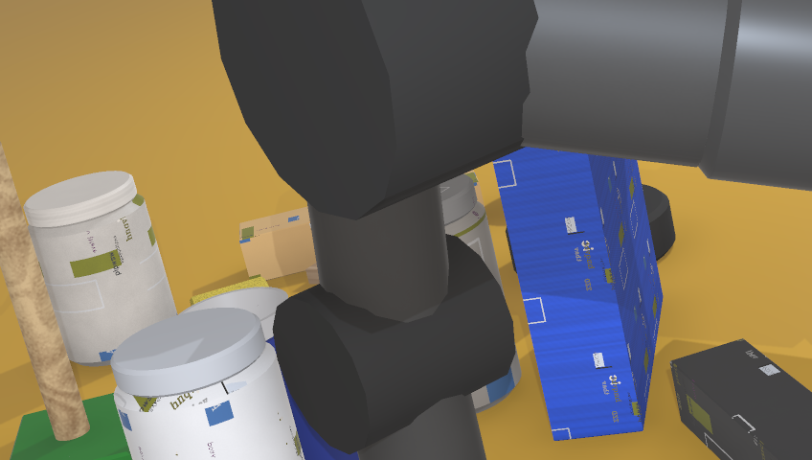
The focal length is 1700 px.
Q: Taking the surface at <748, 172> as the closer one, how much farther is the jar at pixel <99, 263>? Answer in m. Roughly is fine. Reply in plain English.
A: 0.80 m farther.
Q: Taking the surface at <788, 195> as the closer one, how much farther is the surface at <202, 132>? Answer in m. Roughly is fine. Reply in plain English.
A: 0.61 m farther.
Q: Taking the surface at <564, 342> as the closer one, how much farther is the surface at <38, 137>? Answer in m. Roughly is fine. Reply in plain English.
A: 1.09 m farther.
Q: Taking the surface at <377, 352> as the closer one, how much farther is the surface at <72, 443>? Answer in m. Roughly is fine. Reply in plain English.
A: 0.31 m farther.
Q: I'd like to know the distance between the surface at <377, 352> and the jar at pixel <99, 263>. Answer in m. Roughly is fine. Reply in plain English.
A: My estimate is 0.49 m.
